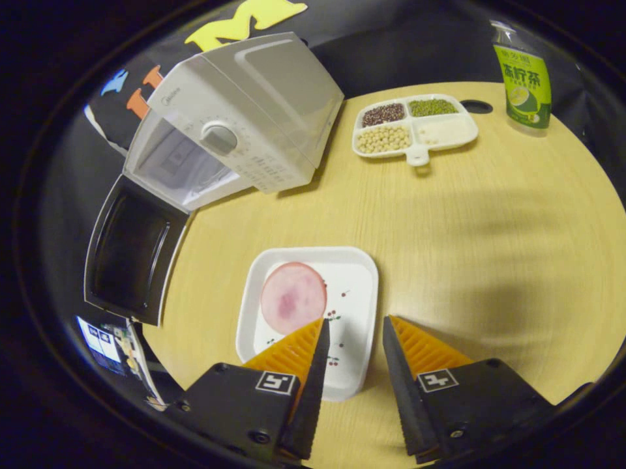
Input: the camera and the square white plate at (355, 286) more than 22 centimetres apart? Answer yes or no.
Output: No
Input: Estimate the camera's range to the point at (178, 189). Use cm. Leave out the unit.
Output: 44.2
Input: Is the gap between the camera and the point at (197, 305) smaller than 70 centimetres? Answer yes or no.
Output: Yes
Input: Now find how far the point at (197, 305) is from the square white plate at (355, 286). Use cm. Leave out the unit.
Output: 29.8
Input: Not the pixel distance, the real one: how far is the point at (469, 219) from the point at (178, 189)? Use cm. Leave out the unit.
Output: 58.0
Input: Is the point at (469, 219) or is the point at (223, 260) the farther one from the camera?
Output: point at (223, 260)
